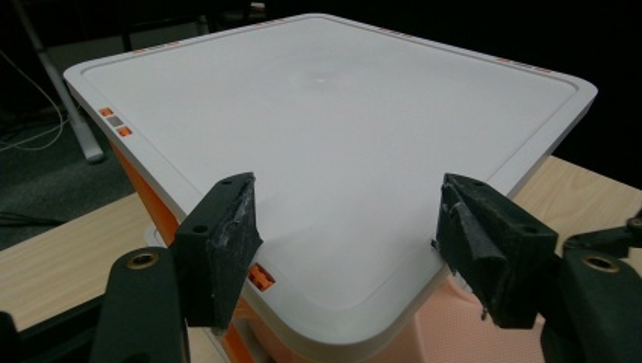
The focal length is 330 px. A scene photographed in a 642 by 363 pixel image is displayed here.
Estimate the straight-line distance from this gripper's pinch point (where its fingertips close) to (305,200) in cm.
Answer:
1.5

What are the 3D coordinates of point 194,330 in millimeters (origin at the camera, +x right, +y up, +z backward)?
(-99, -116, -254)

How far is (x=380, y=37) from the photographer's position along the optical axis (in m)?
0.29

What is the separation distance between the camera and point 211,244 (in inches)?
2.56

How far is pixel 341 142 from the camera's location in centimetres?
15.6

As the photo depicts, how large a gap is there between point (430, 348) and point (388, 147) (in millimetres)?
175

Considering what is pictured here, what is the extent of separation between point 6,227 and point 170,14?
98.8cm

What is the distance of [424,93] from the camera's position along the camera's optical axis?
201 mm

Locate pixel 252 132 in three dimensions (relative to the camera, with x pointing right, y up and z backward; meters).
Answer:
(-0.034, 0.024, -0.163)

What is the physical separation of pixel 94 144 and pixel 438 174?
1.78 m

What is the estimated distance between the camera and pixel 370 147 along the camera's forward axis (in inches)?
6.00

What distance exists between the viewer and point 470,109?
18.4cm

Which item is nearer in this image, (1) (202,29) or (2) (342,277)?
(2) (342,277)

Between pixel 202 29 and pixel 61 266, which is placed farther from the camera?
pixel 202 29

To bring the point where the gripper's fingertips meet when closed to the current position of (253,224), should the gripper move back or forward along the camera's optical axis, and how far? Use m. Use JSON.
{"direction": "back", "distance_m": 0.024}

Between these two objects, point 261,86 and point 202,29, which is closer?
point 261,86

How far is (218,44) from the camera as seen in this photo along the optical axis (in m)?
0.26

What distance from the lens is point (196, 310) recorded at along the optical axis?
0.07 m

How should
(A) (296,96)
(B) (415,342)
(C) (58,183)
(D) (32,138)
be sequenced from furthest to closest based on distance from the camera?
(D) (32,138), (C) (58,183), (B) (415,342), (A) (296,96)

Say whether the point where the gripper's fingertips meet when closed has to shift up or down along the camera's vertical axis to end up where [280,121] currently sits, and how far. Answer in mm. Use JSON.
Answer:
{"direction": "up", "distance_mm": 39}

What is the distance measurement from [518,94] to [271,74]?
0.15 meters

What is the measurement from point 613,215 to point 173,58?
46.7cm

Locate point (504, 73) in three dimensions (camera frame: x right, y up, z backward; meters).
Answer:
(0.126, 0.074, -0.223)

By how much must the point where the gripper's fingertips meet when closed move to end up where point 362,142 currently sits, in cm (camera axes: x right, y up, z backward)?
(1.0, 2.6, -4.3)

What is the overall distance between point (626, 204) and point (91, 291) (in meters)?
0.56

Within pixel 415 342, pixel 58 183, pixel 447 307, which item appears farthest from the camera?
pixel 58 183

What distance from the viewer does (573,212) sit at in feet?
1.20
